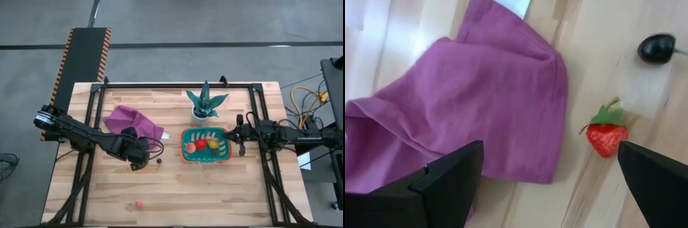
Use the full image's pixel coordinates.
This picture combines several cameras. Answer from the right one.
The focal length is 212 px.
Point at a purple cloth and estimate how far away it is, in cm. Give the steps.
Position in the image: (452, 105)
Opposite edges: (371, 95), (567, 85)
Apparent span = √((567 - 371)² + (95 - 85)²) = 196 px
Actual span ≈ 20.8 cm
Depth = focal length × actual span / apparent span = 212 × 20.8 / 196 = 22.5 cm
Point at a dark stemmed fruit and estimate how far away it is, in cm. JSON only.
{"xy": [656, 48], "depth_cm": 17.0}
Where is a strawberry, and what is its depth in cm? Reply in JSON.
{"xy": [608, 135], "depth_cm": 17.5}
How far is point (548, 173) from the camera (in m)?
0.201
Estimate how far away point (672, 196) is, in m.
0.071
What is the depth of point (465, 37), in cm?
23.2
